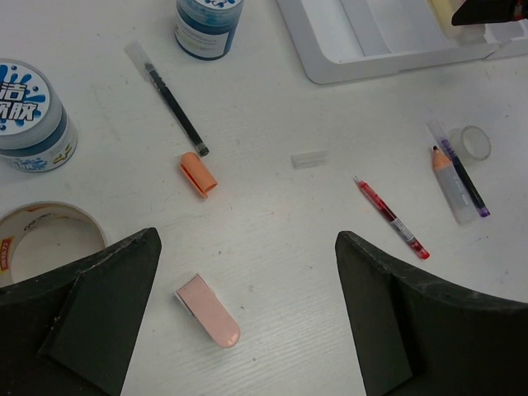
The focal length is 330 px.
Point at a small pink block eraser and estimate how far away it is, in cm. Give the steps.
Location: (196, 296)
Edge pixels: (187, 283), (235, 343)
Apparent size = √((235 − 187)² + (343 − 283)²) = 77 px
True size ≈ 6.2 cm
Depth = focal length × true size ÷ apparent size = 330 × 6.2 ÷ 77 = 26.6 cm
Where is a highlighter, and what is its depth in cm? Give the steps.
Location: (457, 195)
Edge pixels: (434, 147), (469, 222)
Apparent size = √((469 − 434)² + (222 − 147)²) = 83 px
True size ≈ 10.4 cm
Depth = focal length × true size ÷ apparent size = 330 × 10.4 ÷ 83 = 41.3 cm
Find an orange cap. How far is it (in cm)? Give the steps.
Location: (204, 181)
Edge pixels: (184, 155), (209, 189)
Apparent size = √((209 − 184)² + (189 − 155)²) = 42 px
True size ≈ 4.1 cm
Depth = focal length × true size ÷ apparent size = 330 × 4.1 ÷ 42 = 32.2 cm
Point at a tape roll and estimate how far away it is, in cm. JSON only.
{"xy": [17, 223], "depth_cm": 24.5}
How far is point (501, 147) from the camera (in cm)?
45.5
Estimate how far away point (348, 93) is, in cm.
40.2
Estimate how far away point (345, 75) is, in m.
0.39
